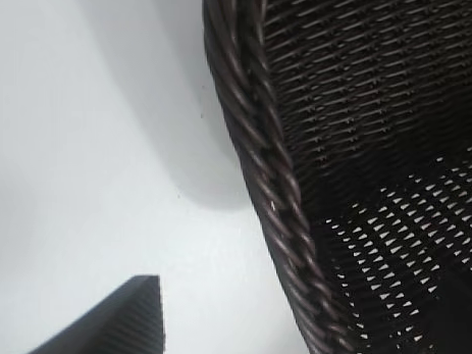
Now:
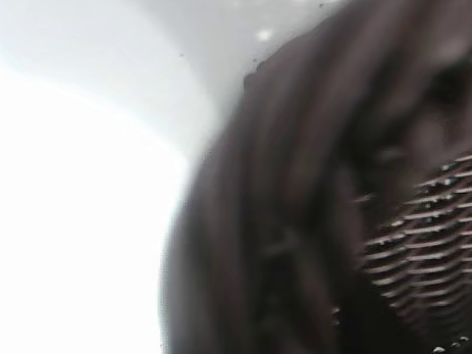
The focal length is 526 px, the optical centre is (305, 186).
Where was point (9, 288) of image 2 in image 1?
[71, 151]
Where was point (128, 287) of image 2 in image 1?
[146, 151]
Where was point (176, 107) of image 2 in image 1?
[166, 24]
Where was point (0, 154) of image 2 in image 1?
[62, 58]
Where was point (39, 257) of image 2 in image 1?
[88, 129]
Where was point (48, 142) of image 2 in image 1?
[90, 49]
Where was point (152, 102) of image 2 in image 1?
[151, 21]
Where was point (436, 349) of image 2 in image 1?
on the gripper
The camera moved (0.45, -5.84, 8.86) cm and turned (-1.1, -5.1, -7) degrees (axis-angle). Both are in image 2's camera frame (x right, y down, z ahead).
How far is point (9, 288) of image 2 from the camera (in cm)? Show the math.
Match in image 1: (71, 151)
Lens distortion: small
Without the rotation = (71, 151) rotated by (1.1, 5.1, 7) degrees = (131, 118)
Disparity in y = 118 - 288 = -170 px
Pixels from centre = 118 - 186 = -68 px
Depth = (focal length × move down - pixels from centre × move ahead) / disparity = (526 × (-5.84) - (-68) × 8.86) / (-170) = (-3071.84 - (-602.48)) / (-170) = -2469.36 / (-170) = 14.5 cm
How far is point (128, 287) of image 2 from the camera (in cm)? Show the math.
Match in image 1: (146, 151)
Lens distortion: small
Without the rotation = (146, 151) rotated by (1.1, 5.1, 7) degrees = (201, 126)
Disparity in y = 126 - 287 = -161 px
Pixels from centre = 126 - 186 = -60 px
Depth = (focal length × move down - pixels from centre × move ahead) / disparity = (526 × (-5.84) - (-60) × 8.86) / (-161) = (-3071.84 - (-531.6)) / (-161) = -2540.24 / (-161) = 15.8 cm
